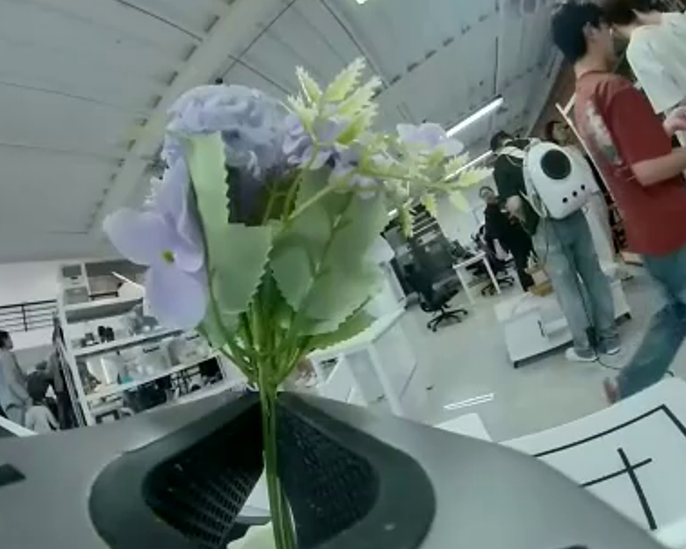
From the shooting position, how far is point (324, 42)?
179.9cm

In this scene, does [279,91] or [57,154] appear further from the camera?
[279,91]

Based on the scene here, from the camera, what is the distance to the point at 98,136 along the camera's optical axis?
1410 mm

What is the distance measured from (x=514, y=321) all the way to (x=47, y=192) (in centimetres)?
411.9

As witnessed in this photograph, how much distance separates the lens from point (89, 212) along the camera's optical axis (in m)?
2.081

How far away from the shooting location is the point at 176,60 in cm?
128.7

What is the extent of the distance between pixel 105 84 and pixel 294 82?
1542 millimetres

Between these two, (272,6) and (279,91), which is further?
(279,91)

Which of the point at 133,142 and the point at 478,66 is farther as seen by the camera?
the point at 478,66

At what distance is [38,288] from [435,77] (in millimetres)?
9614

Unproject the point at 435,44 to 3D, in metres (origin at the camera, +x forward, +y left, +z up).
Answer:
(2.346, -1.092, 2.313)

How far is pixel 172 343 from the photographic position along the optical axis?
241.5cm

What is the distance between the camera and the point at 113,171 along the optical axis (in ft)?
5.962

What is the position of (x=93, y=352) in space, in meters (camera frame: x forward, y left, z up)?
(1.834, 2.273, -0.796)

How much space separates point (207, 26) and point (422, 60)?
2.283 m

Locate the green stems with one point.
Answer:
(270,466)

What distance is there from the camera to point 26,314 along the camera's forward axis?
4180mm

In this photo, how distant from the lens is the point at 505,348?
2.510m
